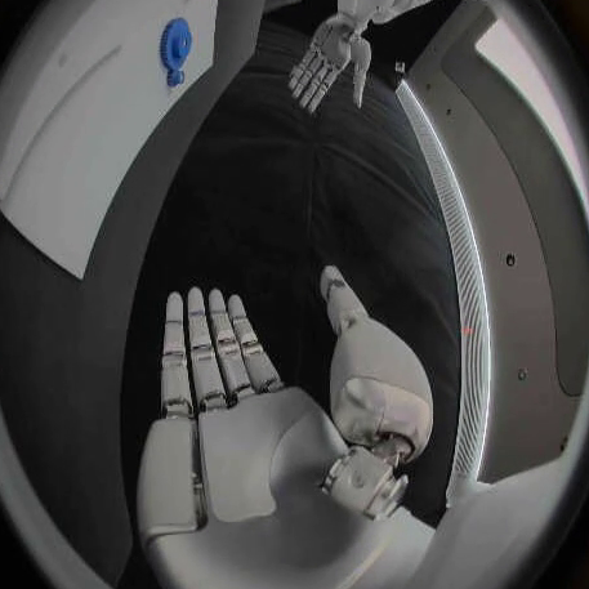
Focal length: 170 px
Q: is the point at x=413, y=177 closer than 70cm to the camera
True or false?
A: False.
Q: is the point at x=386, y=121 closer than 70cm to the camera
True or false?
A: False.
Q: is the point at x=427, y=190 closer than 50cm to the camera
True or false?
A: False.
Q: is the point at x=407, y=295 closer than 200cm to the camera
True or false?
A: True.
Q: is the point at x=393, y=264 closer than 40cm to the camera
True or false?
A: False.
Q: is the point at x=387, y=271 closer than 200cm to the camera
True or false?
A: True.
